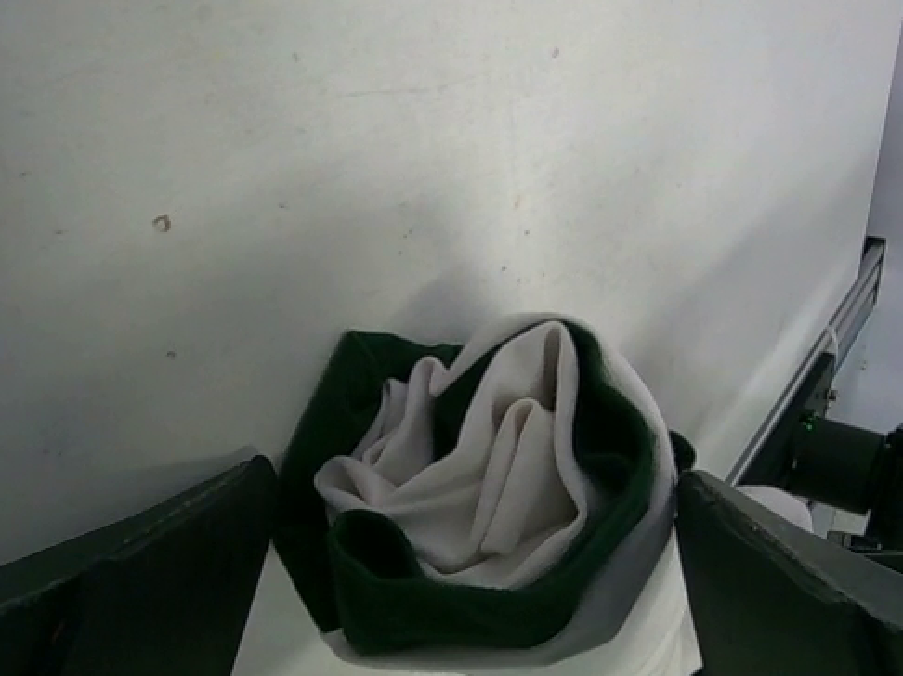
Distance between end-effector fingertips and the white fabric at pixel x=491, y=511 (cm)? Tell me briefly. The white fabric at pixel x=491, y=511 is located 1.2 centimeters from the end effector's fingertips.
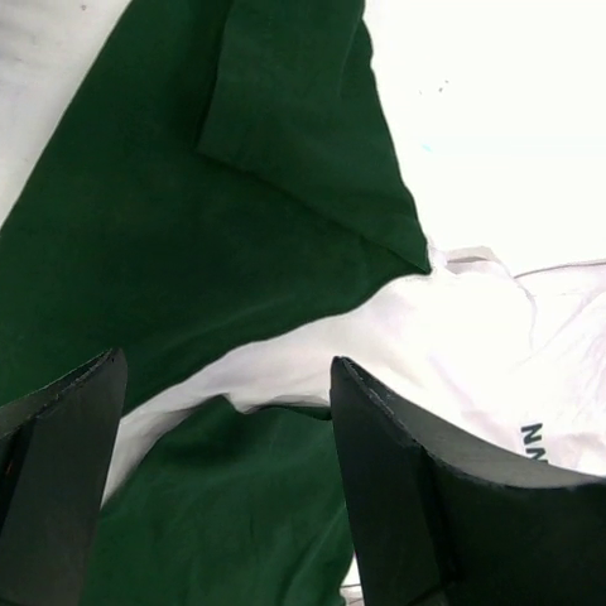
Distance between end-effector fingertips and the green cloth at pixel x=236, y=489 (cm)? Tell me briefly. The green cloth at pixel x=236, y=489 is located 17.5 centimeters from the end effector's fingertips.
